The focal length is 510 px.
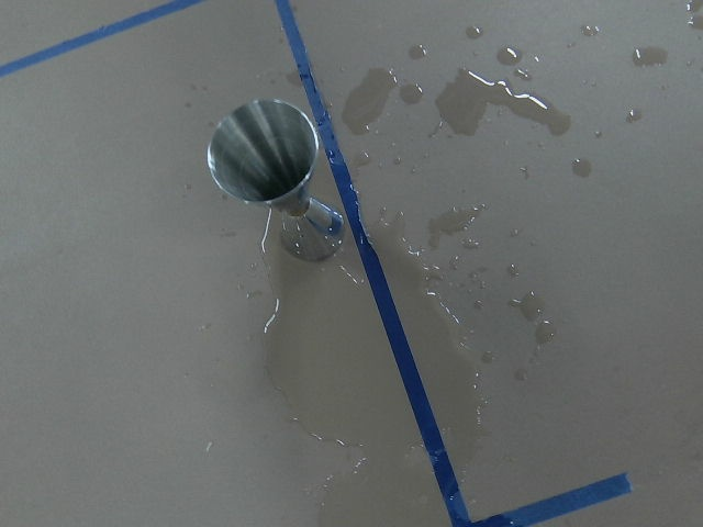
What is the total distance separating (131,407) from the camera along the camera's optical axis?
31.8 cm

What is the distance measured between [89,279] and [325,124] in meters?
0.189

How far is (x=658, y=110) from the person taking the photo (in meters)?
0.321

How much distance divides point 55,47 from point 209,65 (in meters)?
0.126

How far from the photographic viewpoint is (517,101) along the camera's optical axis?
13.11 inches

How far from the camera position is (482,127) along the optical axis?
33.2 cm

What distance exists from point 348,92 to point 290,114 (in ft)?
0.457

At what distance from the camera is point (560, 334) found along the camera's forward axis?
0.297 m

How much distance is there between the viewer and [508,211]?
317mm

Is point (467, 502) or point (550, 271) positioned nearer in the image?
point (467, 502)

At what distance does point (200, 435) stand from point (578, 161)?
28.7 centimetres

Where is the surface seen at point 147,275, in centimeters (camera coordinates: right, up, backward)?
(-13.4, -0.6, -33.6)

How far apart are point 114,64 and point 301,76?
0.142m

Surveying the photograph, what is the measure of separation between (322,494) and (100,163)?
0.268m

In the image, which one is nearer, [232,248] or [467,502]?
[467,502]

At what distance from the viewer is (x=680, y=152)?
12.33 inches

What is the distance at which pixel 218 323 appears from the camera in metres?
0.323

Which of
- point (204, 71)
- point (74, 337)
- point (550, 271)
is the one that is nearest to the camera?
point (550, 271)

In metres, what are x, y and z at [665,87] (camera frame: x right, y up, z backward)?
(0.199, 0.114, -0.323)

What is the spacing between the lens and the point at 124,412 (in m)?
0.317

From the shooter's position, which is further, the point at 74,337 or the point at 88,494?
the point at 74,337

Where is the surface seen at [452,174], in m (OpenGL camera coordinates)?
(0.064, 0.059, -0.327)

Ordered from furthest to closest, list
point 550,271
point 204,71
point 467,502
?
point 204,71
point 550,271
point 467,502
